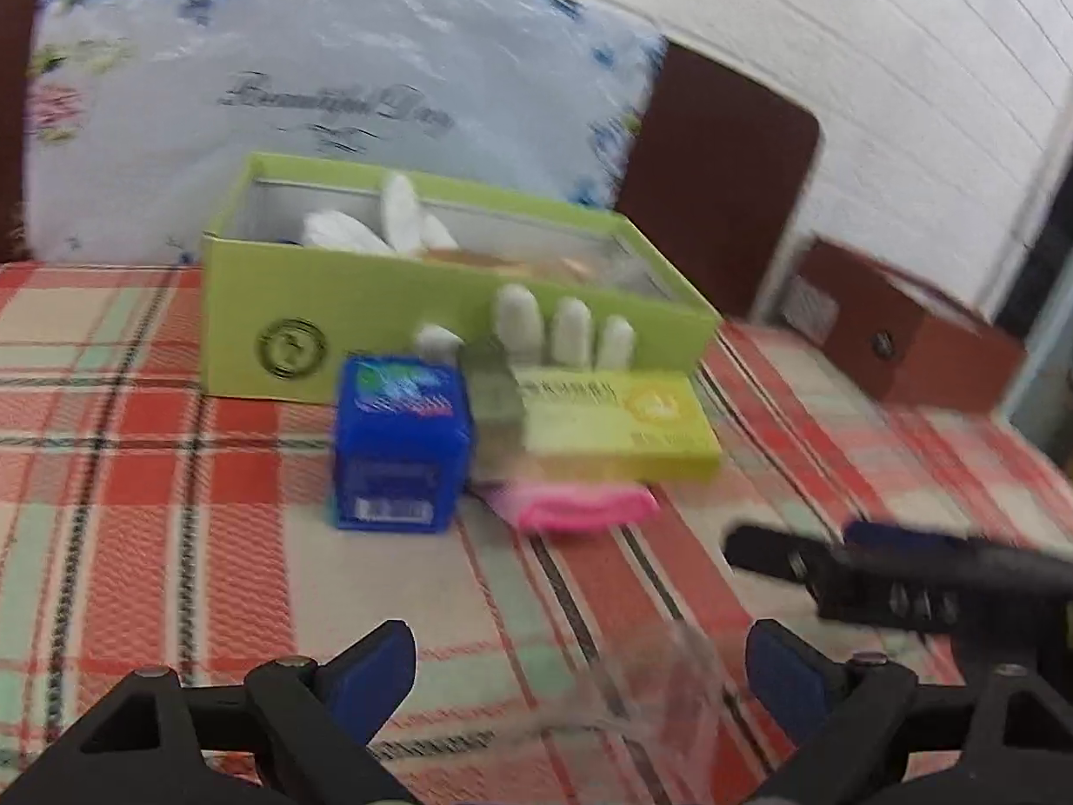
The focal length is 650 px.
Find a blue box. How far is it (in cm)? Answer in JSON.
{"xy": [397, 455], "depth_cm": 23.8}
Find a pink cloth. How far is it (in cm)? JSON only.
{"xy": [589, 505], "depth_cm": 26.8}
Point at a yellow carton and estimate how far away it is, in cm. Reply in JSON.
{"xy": [614, 425], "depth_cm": 30.1}
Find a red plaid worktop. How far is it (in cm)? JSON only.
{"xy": [110, 439], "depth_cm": 24.2}
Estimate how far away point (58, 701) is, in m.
0.149
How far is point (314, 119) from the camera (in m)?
0.380
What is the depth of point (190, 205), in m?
0.379
